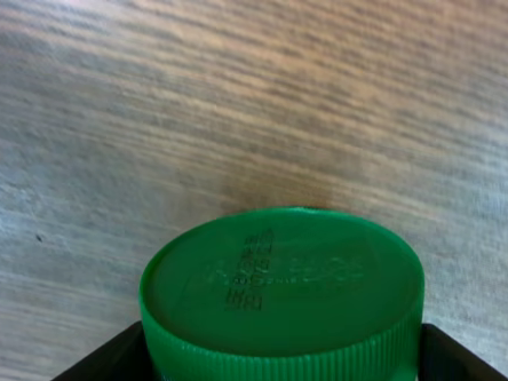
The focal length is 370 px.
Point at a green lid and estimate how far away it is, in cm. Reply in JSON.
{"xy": [283, 291], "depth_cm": 8.2}
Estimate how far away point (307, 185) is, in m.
0.118
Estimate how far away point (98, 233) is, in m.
0.123
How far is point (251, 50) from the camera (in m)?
0.103
